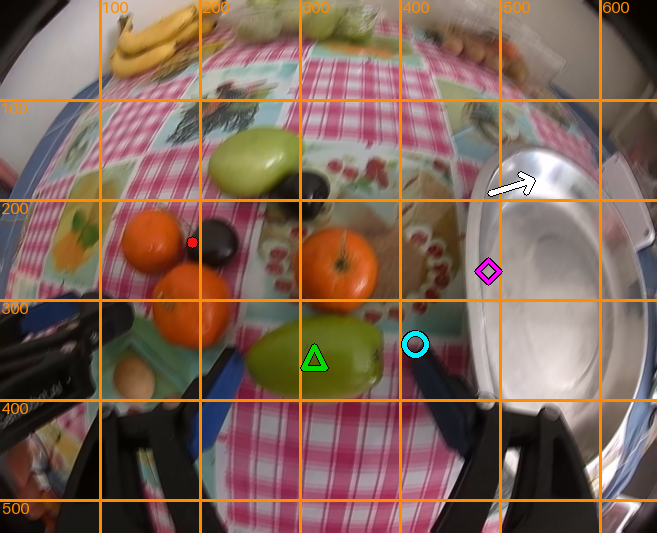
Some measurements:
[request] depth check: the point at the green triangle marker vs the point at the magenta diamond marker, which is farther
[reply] the point at the magenta diamond marker
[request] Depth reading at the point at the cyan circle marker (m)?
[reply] 0.120 m
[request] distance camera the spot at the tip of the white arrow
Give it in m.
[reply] 0.139 m
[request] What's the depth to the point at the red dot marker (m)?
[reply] 0.118 m
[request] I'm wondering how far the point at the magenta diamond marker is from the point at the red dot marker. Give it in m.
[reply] 0.164 m
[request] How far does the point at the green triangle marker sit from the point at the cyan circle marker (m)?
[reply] 0.059 m
